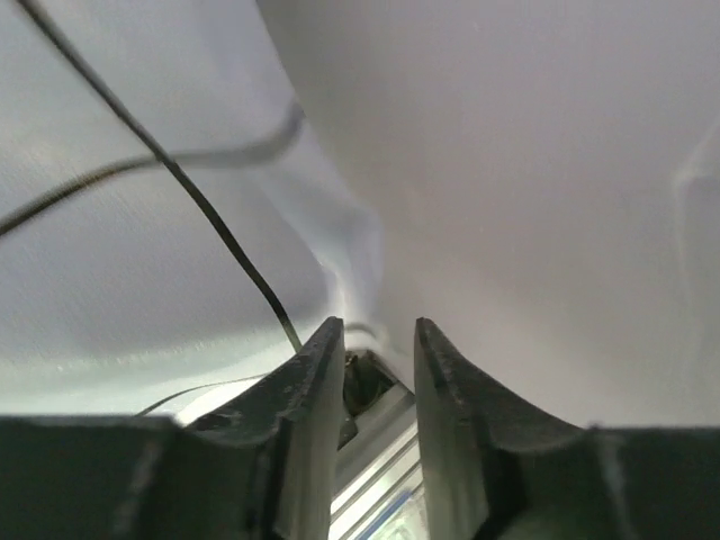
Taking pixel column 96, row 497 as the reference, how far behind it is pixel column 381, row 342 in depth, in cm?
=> 24 cm.
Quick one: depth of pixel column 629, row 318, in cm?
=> 11 cm.
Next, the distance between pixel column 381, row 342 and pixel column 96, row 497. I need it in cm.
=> 24 cm.
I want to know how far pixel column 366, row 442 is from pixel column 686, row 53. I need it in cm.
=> 25 cm.
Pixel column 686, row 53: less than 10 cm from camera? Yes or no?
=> Yes.
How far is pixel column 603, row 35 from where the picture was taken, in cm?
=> 8 cm.
